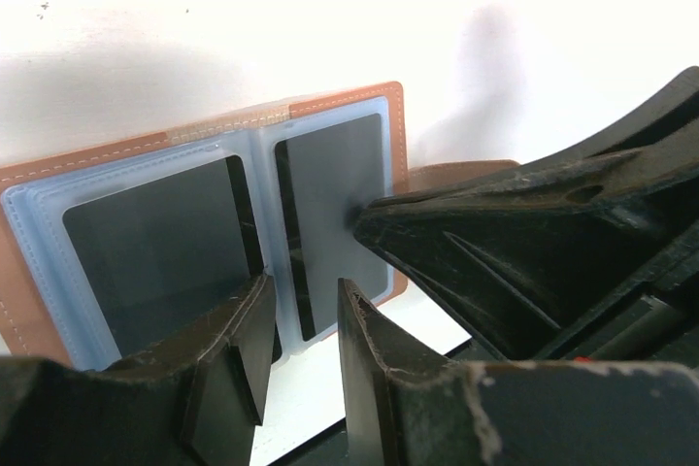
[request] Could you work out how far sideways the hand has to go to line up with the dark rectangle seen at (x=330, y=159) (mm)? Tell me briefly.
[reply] Probably 9 millimeters right.
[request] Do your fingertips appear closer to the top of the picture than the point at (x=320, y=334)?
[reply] Yes.
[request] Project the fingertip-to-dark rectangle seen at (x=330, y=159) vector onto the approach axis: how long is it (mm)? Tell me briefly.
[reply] That'd be 47 millimeters.
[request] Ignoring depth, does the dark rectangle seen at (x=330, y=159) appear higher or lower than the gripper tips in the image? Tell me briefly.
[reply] In the image, the dark rectangle seen at (x=330, y=159) appears higher than the gripper tips.
